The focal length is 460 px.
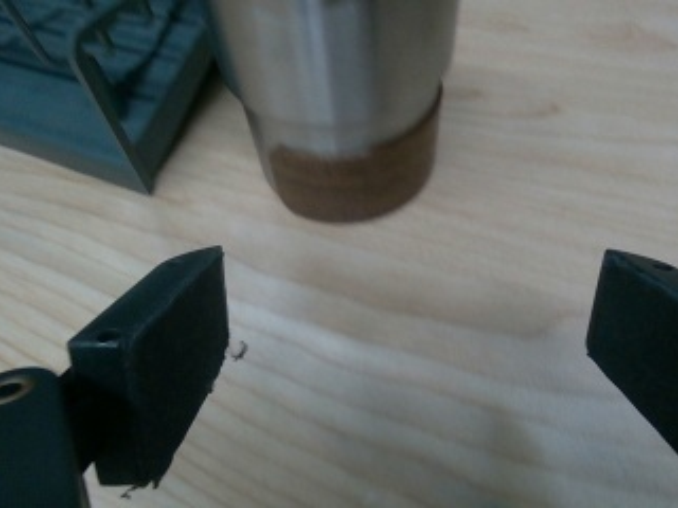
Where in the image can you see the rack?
(73, 73)

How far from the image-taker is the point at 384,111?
12.2cm

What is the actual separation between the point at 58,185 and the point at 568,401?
19.4cm

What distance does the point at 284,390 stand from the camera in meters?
0.13

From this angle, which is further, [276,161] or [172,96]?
[172,96]

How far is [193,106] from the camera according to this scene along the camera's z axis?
8.09 inches

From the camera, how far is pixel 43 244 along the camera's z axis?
168mm

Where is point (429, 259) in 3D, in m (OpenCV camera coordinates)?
(0.030, 0.002, 0.150)

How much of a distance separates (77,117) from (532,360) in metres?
0.18

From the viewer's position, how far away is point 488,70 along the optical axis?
20.5 cm

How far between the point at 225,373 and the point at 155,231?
0.06 m

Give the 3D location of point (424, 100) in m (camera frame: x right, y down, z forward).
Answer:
(0.024, -0.043, 0.129)

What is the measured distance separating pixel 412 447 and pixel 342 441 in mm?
18

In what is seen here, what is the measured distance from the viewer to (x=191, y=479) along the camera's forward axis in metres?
0.12

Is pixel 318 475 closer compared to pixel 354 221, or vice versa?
pixel 318 475

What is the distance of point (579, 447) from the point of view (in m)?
0.11

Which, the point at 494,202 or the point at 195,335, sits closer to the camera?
the point at 195,335

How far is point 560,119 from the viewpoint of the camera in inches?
7.18
